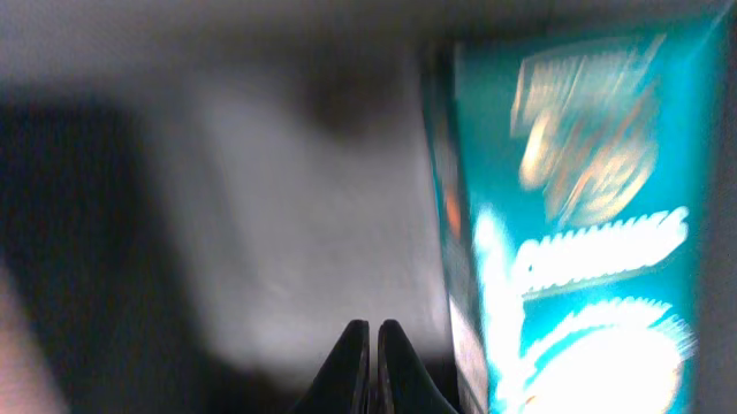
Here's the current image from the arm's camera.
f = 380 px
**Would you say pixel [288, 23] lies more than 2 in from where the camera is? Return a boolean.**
true

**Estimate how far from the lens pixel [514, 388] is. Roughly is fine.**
around 13 cm

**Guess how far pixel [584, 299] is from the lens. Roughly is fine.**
around 12 cm

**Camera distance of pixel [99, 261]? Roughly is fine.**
around 15 cm

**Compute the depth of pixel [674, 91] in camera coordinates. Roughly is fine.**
around 11 cm

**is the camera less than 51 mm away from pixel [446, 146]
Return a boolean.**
false

